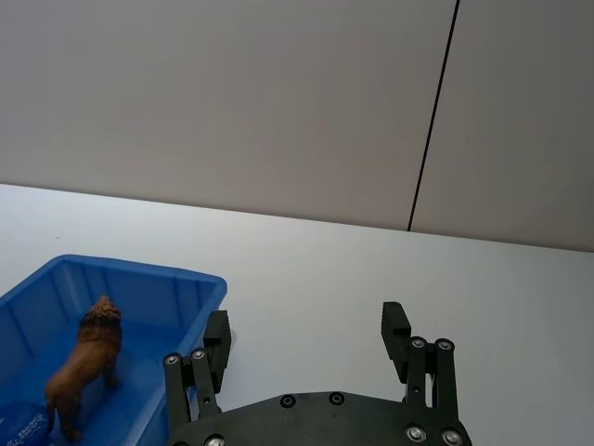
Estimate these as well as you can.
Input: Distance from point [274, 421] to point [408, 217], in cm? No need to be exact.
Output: 50 cm.
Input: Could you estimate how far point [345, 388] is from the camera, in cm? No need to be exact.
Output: 33 cm.
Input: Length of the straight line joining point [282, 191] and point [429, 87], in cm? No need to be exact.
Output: 26 cm.
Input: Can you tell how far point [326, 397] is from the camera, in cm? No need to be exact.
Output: 11 cm.
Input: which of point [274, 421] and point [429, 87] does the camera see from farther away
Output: Point [429, 87].
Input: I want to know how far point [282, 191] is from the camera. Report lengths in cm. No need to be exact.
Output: 58 cm.
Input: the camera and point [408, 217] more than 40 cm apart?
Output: Yep.
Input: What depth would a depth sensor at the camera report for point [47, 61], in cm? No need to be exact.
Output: 54 cm.
